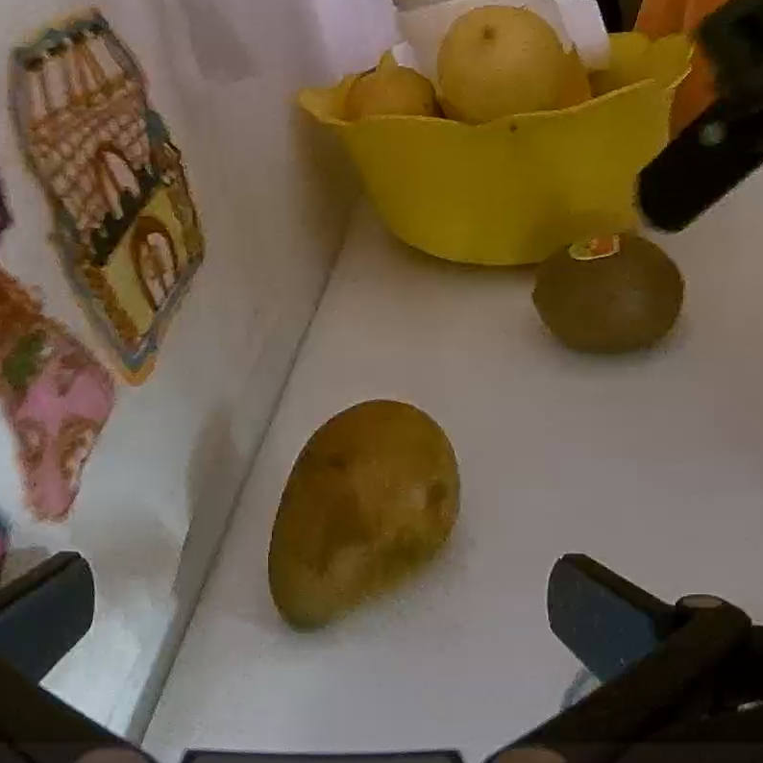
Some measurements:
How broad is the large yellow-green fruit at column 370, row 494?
6.2 cm

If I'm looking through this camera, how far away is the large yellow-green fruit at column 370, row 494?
19.5 cm

